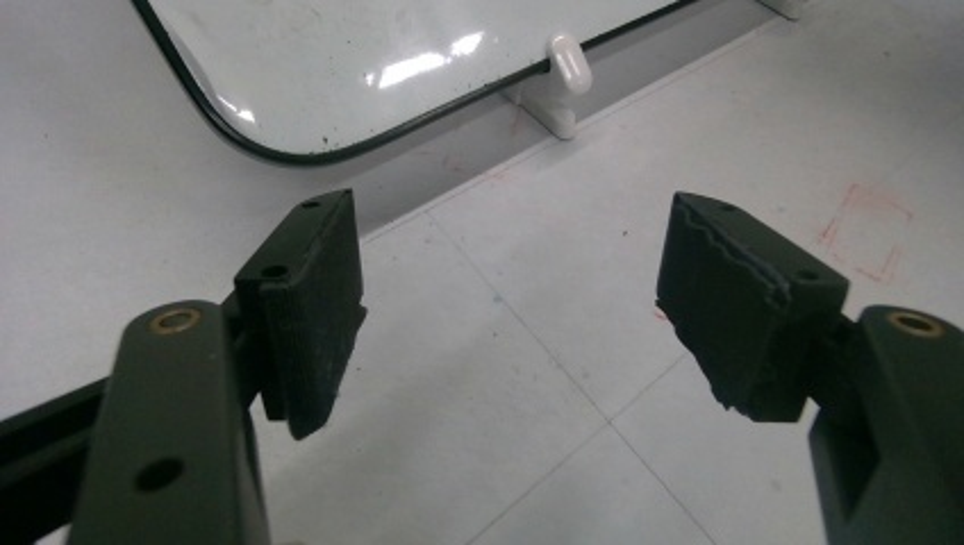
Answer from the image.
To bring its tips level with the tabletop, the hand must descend 5.1 cm.
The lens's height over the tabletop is 13.9 cm.
